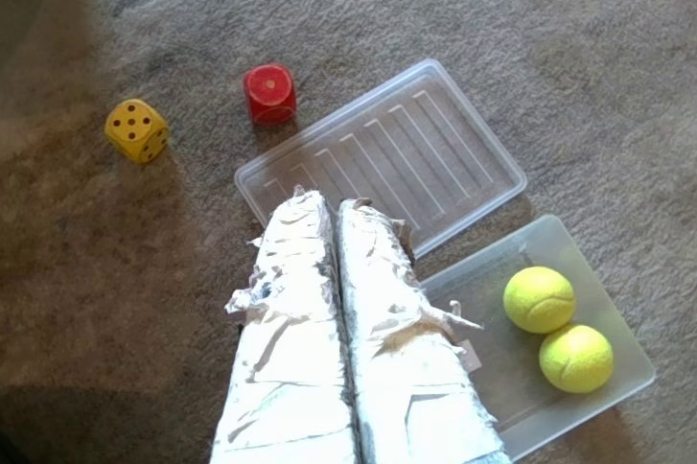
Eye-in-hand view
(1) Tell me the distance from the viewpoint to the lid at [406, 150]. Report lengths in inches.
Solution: ~26.8in.
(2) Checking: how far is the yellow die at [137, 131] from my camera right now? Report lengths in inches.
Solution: ~25.1in.
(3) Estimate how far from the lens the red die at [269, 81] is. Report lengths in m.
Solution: ~0.654m.
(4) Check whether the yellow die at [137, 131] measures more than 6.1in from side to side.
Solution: No.
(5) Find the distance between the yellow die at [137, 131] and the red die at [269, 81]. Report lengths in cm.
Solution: ~14.8cm.
